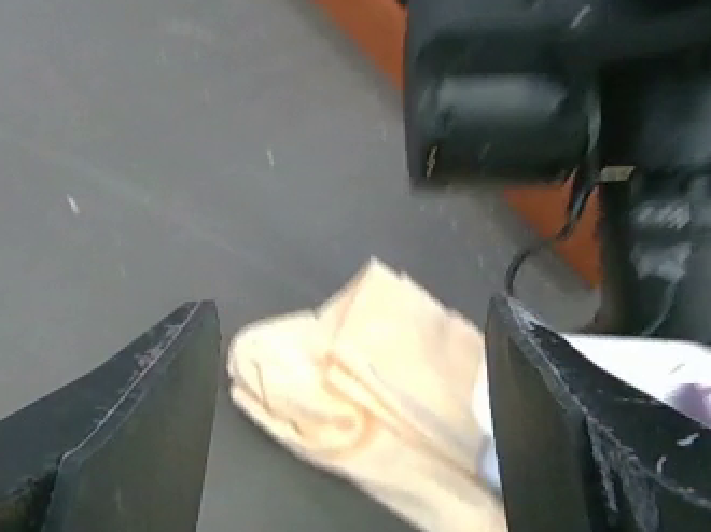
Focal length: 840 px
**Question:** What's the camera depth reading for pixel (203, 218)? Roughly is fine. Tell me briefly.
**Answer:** The depth is 17 inches.

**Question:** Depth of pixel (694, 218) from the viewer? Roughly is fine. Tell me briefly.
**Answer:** That's 10 inches.

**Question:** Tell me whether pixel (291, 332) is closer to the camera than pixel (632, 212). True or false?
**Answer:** false

